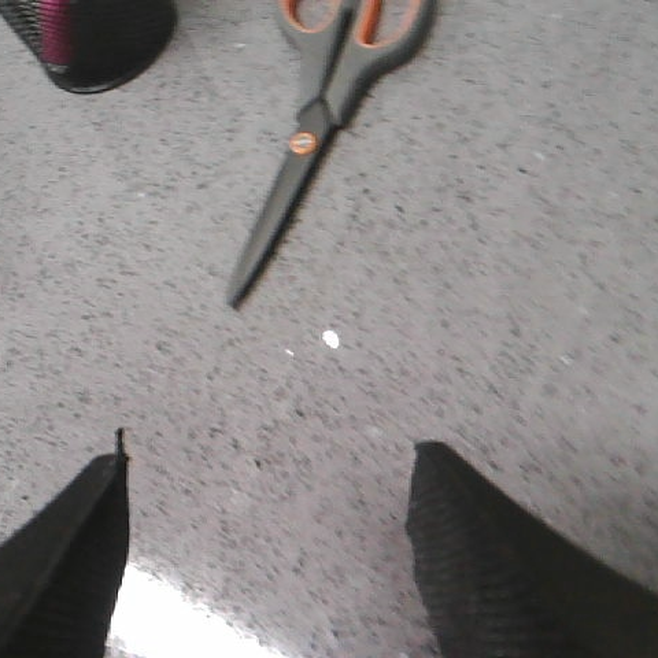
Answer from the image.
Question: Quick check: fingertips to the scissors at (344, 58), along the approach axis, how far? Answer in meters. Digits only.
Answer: 0.232

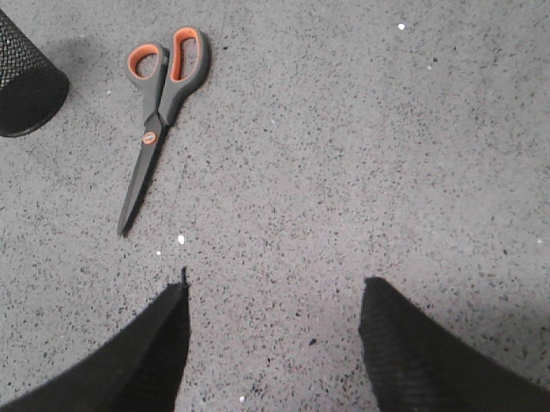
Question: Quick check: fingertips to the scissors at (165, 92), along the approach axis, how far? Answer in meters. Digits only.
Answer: 0.261

